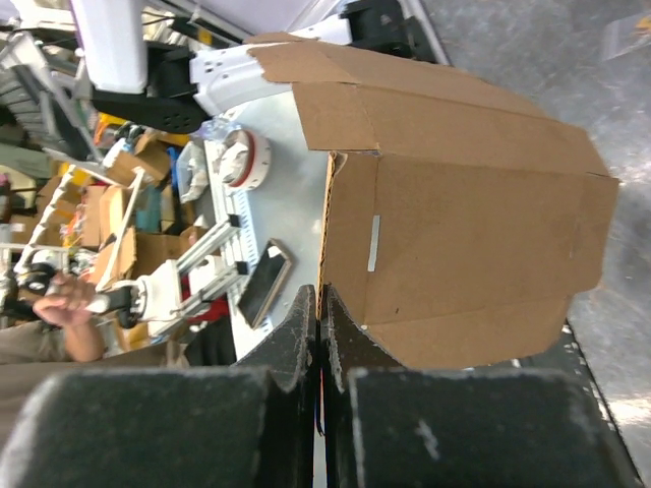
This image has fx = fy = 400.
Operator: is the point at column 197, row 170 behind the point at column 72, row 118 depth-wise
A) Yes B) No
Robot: A
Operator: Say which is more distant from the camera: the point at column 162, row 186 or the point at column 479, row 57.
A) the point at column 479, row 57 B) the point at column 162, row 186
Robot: B
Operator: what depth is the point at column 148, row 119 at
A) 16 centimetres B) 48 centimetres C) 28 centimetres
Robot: B
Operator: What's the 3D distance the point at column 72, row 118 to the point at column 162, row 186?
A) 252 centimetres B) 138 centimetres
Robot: A
